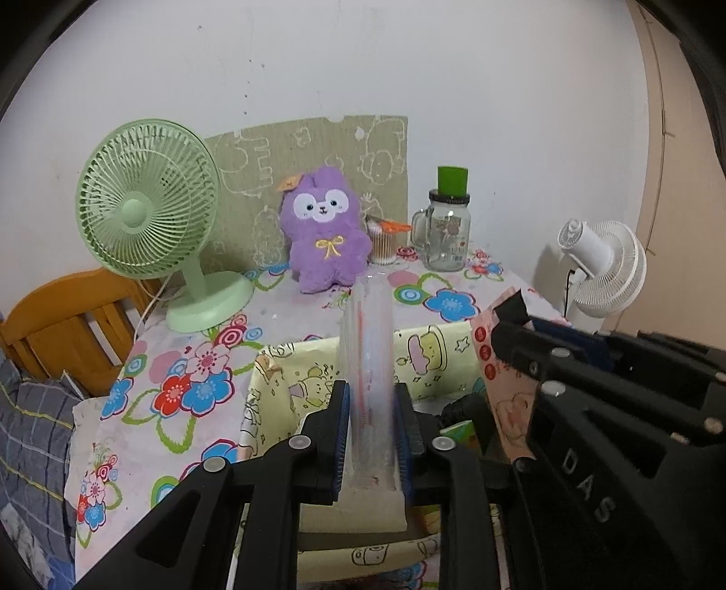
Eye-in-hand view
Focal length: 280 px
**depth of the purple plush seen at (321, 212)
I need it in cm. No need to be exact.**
42 centimeters

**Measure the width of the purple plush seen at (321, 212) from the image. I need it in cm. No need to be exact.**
12 centimeters

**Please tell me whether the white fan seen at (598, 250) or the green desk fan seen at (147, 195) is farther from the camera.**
the white fan

